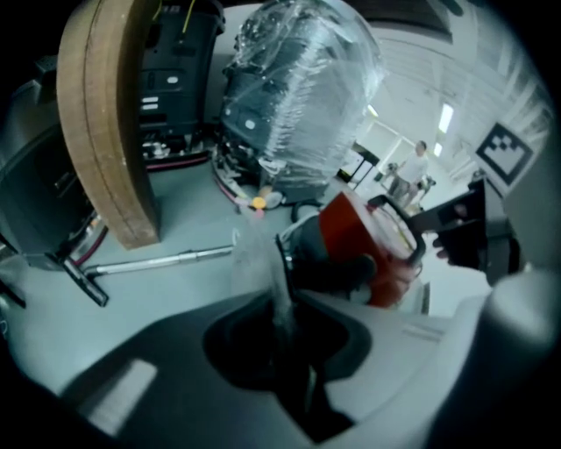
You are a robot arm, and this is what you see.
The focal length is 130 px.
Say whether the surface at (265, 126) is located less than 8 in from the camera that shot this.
no
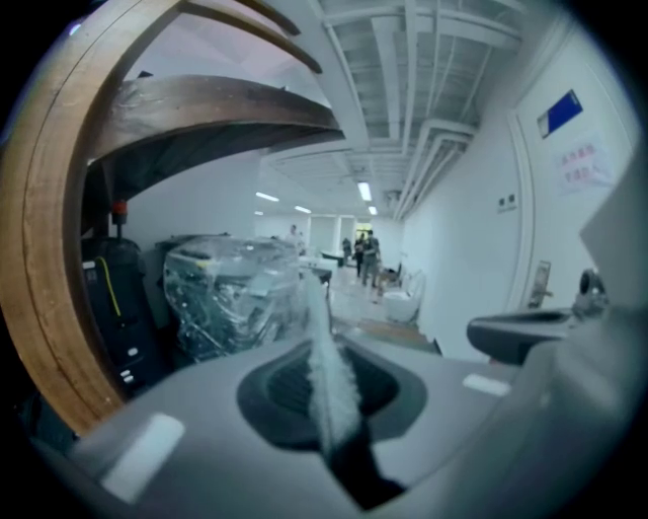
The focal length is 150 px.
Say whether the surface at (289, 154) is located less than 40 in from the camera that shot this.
no
